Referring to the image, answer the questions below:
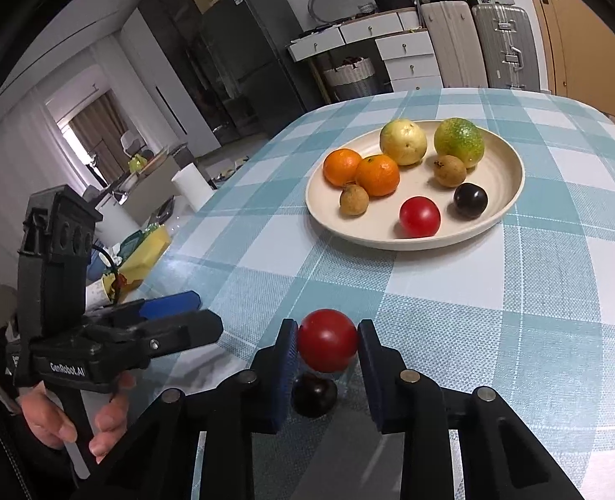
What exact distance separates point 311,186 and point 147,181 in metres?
1.12

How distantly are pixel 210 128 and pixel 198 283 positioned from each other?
2.89 m

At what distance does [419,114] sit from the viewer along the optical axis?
1.089 ft

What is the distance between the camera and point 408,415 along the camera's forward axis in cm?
6.1

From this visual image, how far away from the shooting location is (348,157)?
0.23m

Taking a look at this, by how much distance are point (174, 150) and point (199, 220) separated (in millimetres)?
1438

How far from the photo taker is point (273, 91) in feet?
5.81

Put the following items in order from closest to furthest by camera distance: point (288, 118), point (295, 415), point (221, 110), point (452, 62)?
1. point (295, 415)
2. point (452, 62)
3. point (288, 118)
4. point (221, 110)

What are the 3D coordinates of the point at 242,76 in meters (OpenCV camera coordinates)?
(-0.579, -1.470, 1.769)

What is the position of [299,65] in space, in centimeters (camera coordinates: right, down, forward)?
(-9.3, -144.0, 162.6)

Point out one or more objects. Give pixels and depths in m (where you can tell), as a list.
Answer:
- cream plate (511,194)
- wicker basket (352,77): 1.423 m
- dark round fruit (315,399): 0.111 m
- red fruit (327,340): 0.111 m

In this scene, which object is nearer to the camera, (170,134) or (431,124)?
(431,124)

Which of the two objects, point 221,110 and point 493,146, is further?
point 221,110

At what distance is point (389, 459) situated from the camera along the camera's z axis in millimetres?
88

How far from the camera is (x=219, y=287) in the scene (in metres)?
0.24

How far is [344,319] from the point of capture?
0.392 feet

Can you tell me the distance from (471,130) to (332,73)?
171.0 centimetres

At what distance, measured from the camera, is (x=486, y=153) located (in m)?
0.19
